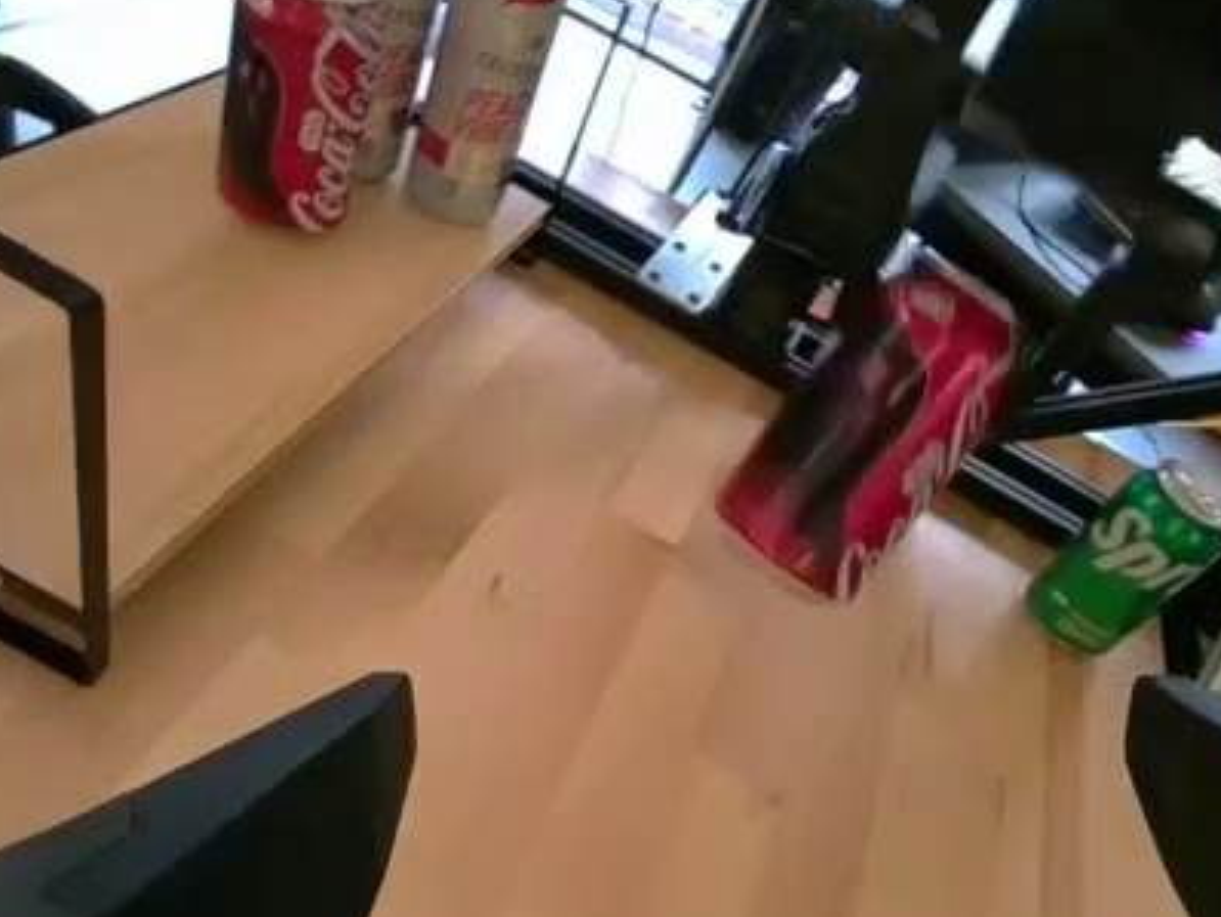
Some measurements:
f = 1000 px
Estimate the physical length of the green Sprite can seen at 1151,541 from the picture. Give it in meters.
around 0.126 meters

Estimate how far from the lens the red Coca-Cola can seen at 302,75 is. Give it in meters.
around 0.450 meters

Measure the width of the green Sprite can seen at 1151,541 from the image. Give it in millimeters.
around 61 millimeters

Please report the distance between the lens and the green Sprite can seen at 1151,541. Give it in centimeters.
around 55.6 centimeters

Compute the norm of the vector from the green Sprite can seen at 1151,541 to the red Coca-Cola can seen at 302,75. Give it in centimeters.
around 49.9 centimeters

